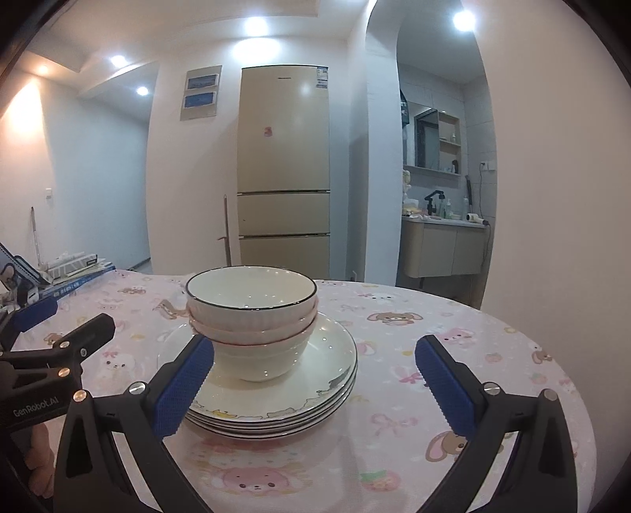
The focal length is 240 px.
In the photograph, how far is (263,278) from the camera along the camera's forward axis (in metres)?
0.24

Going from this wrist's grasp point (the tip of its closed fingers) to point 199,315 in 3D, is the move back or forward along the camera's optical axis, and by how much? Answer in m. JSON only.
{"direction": "forward", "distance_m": 0.031}

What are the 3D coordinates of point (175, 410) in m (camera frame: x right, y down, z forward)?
(-0.050, 0.052, 0.065)

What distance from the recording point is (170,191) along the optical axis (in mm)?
1597

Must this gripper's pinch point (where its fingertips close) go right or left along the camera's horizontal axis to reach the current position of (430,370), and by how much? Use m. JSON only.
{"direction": "right", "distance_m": 0.048}

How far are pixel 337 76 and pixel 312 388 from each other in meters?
2.13

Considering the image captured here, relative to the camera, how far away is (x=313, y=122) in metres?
1.19

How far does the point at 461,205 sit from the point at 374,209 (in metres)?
1.13

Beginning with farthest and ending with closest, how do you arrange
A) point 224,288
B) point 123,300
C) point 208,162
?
point 208,162
point 123,300
point 224,288

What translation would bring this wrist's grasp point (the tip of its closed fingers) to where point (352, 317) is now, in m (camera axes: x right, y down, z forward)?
(0.062, 0.049, 0.264)

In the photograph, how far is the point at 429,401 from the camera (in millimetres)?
199

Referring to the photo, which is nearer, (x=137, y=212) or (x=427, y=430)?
(x=427, y=430)

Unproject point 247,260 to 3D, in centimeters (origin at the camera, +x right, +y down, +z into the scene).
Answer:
(-38.6, -3.2, 135.5)

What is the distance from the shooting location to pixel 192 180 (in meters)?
1.60

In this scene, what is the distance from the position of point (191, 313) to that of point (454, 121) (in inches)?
98.92

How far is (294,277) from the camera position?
238 millimetres

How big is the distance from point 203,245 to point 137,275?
121.4 cm

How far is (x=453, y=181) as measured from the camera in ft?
6.13

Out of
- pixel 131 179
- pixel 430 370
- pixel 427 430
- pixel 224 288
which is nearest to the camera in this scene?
pixel 430 370

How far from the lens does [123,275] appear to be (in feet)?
1.85

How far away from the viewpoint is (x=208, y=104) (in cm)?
145.9

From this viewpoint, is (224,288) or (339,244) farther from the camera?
(339,244)

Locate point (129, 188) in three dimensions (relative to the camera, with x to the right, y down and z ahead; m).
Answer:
(-2.618, -1.103, 2.552)

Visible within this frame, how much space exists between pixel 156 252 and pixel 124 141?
2097 mm

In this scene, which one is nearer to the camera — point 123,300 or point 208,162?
point 123,300

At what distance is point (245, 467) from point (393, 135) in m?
1.64

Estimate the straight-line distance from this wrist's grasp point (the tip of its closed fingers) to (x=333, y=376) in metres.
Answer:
0.10
